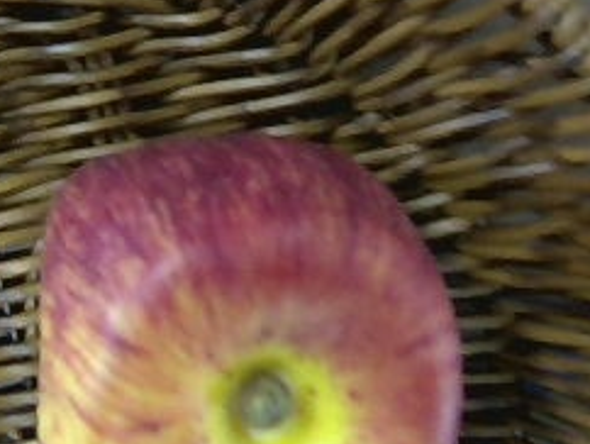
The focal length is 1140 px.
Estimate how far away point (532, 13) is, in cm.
17.5
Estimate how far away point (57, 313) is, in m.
0.163
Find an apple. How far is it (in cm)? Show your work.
Position in the image: (252, 337)
Endpoints: (40, 367), (459, 367)
Size in pixels = 459 - 40 = 419 px
Actual size ≈ 5.9 cm
Depth = focal length · actual size / size in pixels = 1140 · 5.9 / 419 = 16.1 cm
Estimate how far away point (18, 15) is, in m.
0.212
